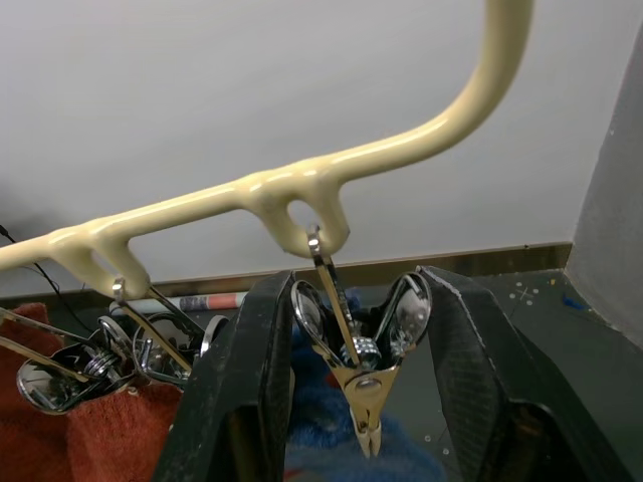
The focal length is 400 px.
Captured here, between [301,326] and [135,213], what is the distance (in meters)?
0.049

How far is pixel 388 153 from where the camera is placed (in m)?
0.080

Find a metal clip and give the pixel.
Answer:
(354, 346)

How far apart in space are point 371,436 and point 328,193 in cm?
8.8

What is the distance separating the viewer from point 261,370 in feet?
0.209

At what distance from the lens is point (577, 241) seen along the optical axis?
923mm

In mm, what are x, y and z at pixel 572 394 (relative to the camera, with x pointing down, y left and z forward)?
(24, -40, 62)

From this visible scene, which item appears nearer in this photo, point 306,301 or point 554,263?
point 306,301

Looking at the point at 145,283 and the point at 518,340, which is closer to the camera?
the point at 518,340

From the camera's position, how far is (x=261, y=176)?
8.4 cm

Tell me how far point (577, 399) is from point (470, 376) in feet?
0.053

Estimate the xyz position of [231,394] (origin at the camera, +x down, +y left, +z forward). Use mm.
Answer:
(24, 14, 61)

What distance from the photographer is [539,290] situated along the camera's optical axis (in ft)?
3.114

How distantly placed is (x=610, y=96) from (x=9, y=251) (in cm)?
91.3

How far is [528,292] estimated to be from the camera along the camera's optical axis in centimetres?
95.0

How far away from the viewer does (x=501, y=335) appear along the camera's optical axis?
68mm

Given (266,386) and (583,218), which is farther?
(583,218)

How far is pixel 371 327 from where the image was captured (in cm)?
10.4
